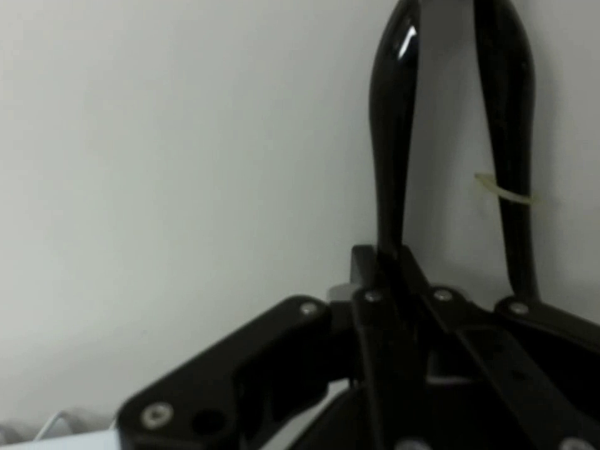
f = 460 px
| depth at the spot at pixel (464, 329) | 10.4 centimeters. |
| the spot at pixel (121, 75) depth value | 14.5 centimeters. |
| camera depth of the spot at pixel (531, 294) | 16.8 centimeters. |
